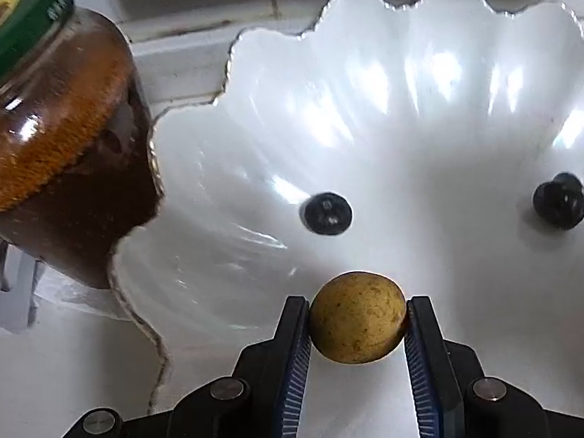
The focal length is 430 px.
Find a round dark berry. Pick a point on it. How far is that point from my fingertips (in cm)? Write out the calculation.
Where the fingertips would meet: at (356, 310), depth ≈ 13.1 cm
Round dark berry: at (325, 211), depth ≈ 20.0 cm
Forward = object depth - fingertip depth = 20.0 - 13.1 = 6.9 cm
Right of the fingertips ≈ -1.4 cm
Down from the fingertips ≈ -2.8 cm
Distance = √(forward² + right² + down²) = √(6.9² + (-1.4)² + (-2.8)²) = 7.6 cm
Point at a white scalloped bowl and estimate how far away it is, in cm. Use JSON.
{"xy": [432, 59], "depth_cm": 23.4}
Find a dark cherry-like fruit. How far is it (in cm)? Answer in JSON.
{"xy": [560, 201], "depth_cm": 18.9}
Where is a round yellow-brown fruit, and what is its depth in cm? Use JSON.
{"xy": [359, 327], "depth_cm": 10.4}
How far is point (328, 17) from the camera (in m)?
0.21
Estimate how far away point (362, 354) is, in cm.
10.6
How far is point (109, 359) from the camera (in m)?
0.18
